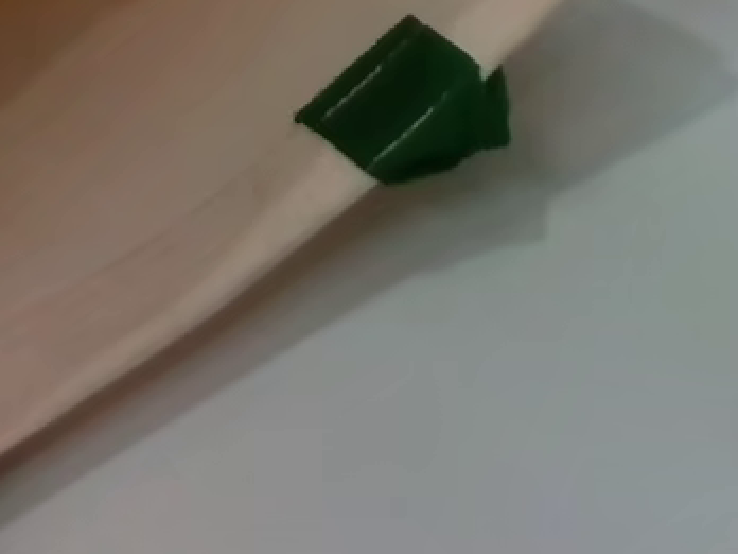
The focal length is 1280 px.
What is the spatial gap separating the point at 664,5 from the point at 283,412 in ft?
0.571

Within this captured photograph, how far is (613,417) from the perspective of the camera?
27.1 centimetres

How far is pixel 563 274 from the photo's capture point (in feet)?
0.990

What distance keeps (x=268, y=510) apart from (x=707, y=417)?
0.306ft

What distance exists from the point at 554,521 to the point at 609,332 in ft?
0.164

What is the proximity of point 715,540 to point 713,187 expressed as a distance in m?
0.100

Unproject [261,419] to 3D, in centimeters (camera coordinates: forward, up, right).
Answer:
(29.0, -3.1, -2.4)

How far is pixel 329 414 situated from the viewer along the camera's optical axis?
0.287m

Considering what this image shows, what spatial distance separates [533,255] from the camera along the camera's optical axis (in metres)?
0.308

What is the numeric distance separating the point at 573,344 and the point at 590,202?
0.152 ft

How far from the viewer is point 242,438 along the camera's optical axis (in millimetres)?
288

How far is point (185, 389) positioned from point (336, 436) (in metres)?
0.040

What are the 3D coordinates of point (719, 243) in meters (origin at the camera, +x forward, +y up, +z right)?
(0.299, 0.008, 0.083)

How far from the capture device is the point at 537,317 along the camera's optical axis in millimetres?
295

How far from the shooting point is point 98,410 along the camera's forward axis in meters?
0.301

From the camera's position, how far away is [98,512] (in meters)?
0.283

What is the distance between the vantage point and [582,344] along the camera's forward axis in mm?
286

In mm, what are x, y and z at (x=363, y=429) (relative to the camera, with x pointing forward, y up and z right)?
(282, -33, -1)
